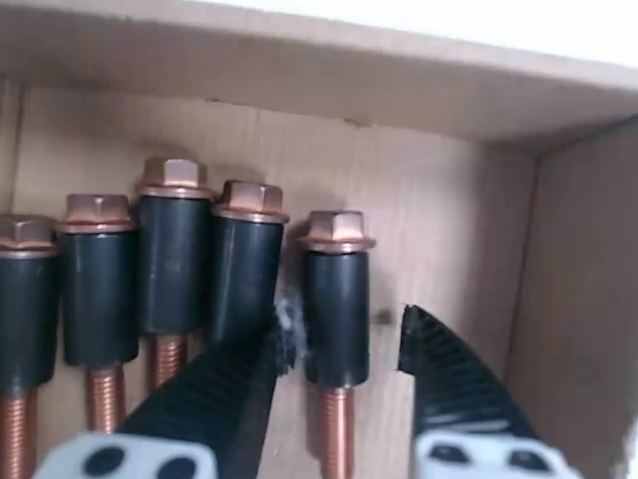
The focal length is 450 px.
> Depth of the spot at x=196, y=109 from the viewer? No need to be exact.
Looks like 0.12m.
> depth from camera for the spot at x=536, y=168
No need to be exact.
Maybe 0.13m.
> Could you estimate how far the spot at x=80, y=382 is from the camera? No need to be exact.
0.13m.
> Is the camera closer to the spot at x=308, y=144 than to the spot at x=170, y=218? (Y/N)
N.
